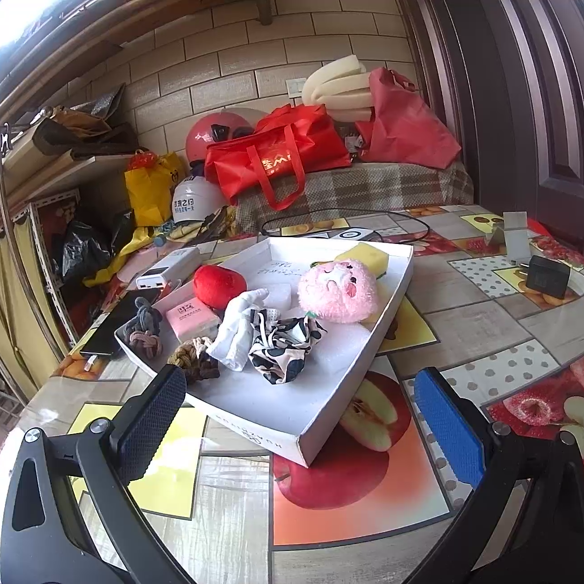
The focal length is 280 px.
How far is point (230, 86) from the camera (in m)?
0.841
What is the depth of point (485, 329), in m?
0.234
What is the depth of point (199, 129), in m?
0.748
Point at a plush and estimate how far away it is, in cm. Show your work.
Position in the image: (337, 290)
Edges: (299, 297), (376, 287)
Span in the image = sqrt((376 - 299)**2 + (297 - 287)**2) = 78 px
Real span ~ 6.7 cm
Distance = focal length * real span / span in the image = 280 * 6.7 / 78 = 24.1 cm
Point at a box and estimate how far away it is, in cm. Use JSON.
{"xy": [292, 418], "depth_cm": 18.6}
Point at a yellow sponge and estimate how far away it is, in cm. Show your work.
Position in the image: (376, 260)
Edges: (348, 250), (387, 267)
Span in the image = sqrt((387 - 348)**2 + (267 - 250)**2) = 43 px
Real span ~ 4.7 cm
Distance = focal length * real span / span in the image = 280 * 4.7 / 43 = 30.6 cm
